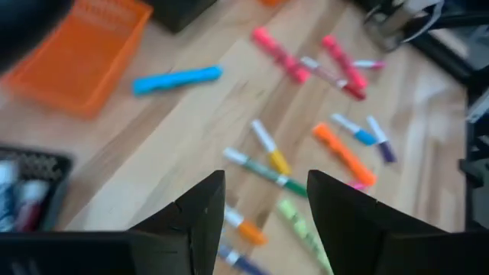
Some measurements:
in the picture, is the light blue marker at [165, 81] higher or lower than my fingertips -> Higher.
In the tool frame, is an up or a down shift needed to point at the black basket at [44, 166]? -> Down.
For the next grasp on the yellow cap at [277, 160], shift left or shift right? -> Right.
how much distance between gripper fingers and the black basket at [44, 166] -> Roughly 21.8 centimetres.
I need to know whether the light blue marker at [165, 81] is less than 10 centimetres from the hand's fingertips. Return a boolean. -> False
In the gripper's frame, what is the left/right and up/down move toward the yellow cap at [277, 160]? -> 3.1 centimetres right, 8.2 centimetres down.
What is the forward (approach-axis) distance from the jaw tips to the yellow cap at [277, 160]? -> Roughly 20.5 centimetres.
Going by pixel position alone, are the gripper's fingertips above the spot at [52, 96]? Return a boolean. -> False.
